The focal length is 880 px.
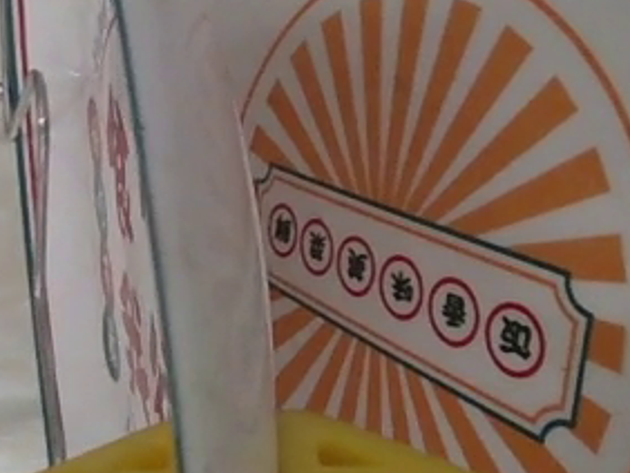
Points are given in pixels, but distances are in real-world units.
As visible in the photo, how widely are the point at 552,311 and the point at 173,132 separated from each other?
8.6cm

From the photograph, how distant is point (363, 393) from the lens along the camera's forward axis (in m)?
0.170

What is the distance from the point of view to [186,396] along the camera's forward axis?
0.213 ft

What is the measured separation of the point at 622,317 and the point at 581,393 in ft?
0.044

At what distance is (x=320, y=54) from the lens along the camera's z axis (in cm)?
17.2

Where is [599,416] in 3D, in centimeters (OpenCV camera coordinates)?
(3.9, 2.4, 12.9)

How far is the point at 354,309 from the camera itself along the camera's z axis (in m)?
0.170

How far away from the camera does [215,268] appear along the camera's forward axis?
0.066 meters

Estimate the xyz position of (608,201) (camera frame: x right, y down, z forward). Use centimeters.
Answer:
(4.0, -0.5, 12.5)

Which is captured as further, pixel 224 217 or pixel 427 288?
pixel 427 288

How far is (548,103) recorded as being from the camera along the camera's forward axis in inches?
5.15

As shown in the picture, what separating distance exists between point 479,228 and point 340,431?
0.064 metres

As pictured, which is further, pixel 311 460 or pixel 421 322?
pixel 421 322

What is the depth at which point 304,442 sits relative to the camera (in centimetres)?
8.6

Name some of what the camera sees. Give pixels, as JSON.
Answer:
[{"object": "round plate", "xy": [123, 166]}]

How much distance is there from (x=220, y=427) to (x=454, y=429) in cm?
9.3

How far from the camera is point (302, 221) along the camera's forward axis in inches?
7.13
